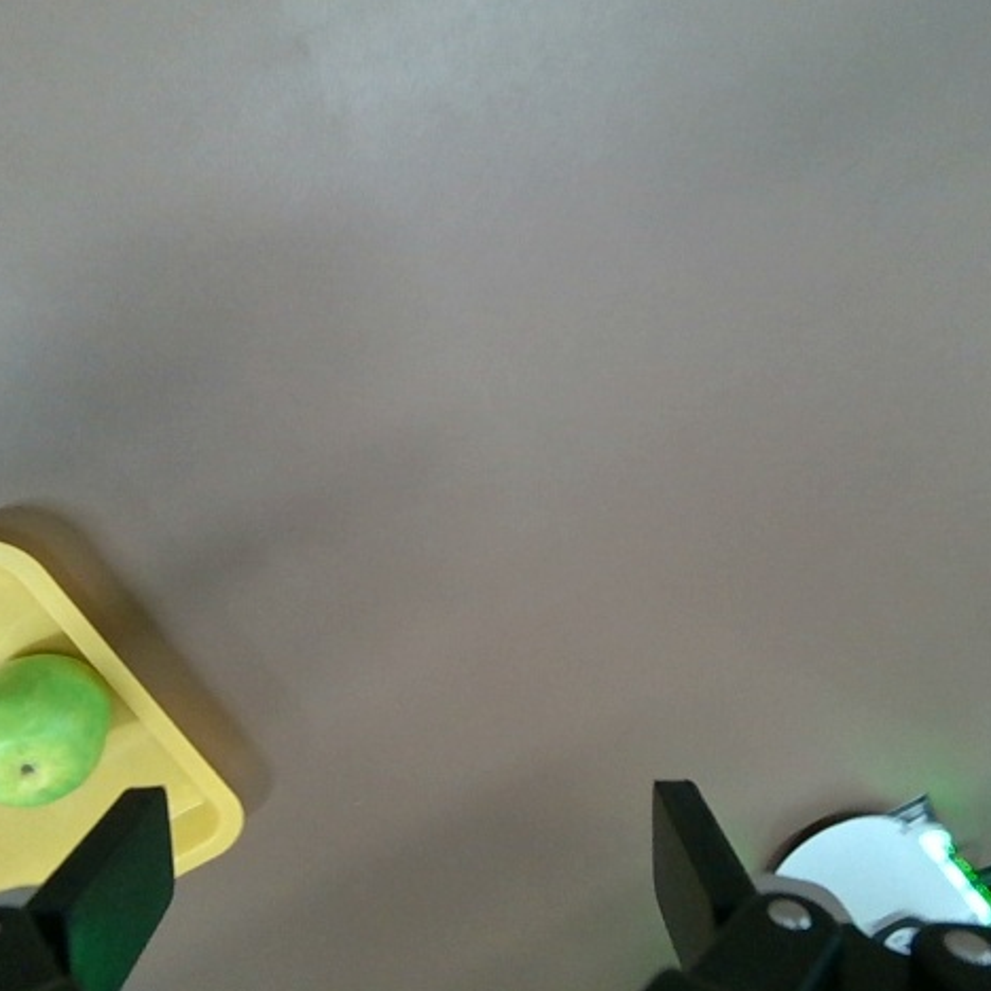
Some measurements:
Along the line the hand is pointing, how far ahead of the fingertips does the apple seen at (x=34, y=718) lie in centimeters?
26.7cm
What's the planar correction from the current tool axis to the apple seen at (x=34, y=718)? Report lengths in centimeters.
Left: 21.8cm; down: 8.8cm
